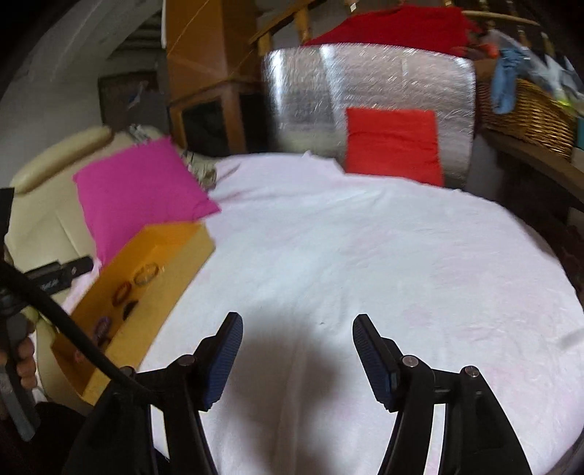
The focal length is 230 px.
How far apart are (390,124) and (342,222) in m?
0.633

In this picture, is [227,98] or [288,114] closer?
[227,98]

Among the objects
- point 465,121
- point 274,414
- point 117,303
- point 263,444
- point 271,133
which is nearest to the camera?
point 263,444

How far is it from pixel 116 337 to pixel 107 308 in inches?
7.59

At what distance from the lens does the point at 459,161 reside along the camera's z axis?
2.549 feet

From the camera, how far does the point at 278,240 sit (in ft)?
1.446

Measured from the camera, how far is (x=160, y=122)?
3.196 meters

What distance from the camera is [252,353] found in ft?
0.818

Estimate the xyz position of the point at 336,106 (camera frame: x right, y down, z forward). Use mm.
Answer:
(190, -698, 859)

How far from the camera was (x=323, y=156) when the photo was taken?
104.8 centimetres

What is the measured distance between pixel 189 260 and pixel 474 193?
1.232 meters

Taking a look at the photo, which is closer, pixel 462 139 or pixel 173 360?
pixel 173 360

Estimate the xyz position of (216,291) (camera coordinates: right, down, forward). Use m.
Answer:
(-0.127, 0.055, 0.341)

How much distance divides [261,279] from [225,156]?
865mm

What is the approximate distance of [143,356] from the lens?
0.247 meters

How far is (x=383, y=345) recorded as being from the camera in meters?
0.083

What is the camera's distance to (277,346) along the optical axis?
25.6 cm

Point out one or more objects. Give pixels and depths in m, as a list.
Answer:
- white bedspread (365, 255): 0.370 m
